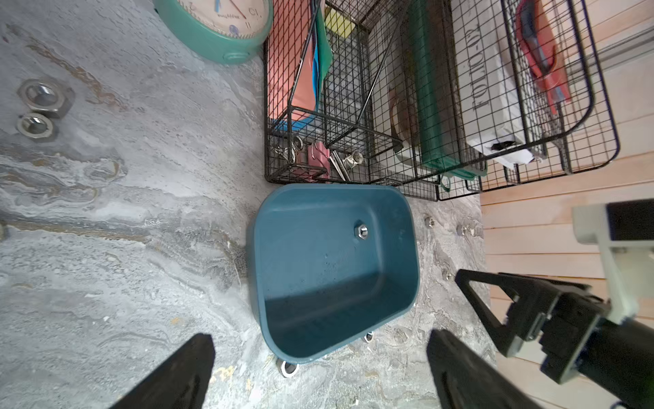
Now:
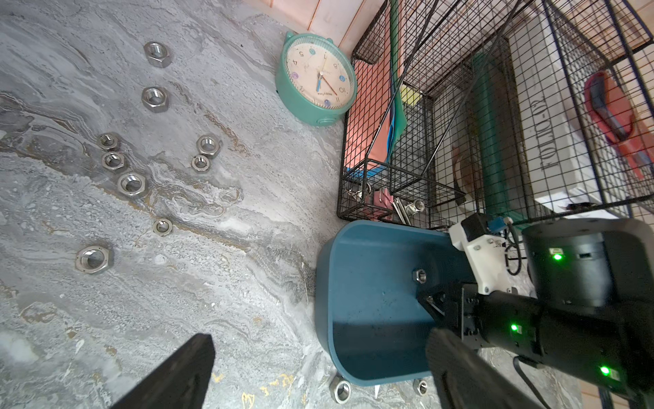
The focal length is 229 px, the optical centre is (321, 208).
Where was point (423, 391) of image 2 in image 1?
[369, 338]
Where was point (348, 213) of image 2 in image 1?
[278, 176]
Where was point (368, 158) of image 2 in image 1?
[292, 106]
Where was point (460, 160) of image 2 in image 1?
[397, 103]
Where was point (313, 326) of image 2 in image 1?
[250, 309]
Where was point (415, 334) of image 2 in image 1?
[361, 288]
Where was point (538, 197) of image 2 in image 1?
[469, 140]
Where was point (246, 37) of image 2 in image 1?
out of view
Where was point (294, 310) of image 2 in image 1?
[224, 297]
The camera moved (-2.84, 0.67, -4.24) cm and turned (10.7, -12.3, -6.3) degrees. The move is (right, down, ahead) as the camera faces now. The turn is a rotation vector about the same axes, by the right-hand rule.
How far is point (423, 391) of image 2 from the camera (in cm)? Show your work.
In image 1: (369, 338)
Lens distortion: small, but non-square pixels can throw off triangulation
Estimated depth ≈ 32.3 cm
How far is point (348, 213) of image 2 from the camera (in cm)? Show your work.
In image 1: (278, 176)
Lens distortion: small
Without the rotation = (278, 176) rotated by (-10.7, 12.3, 6.3) degrees = (329, 217)
Disparity in x = 329 - 348 = -19 px
Pixels from centre = 329 - 321 = 8 px
Depth = (focal length · move right - pixels from centre · move ahead) / disparity = (229 · (-2.84) - 8 · (-4.24)) / (-19) = (-650.36 - (-33.92)) / (-19) = -616.44 / (-19) = 32.4 cm
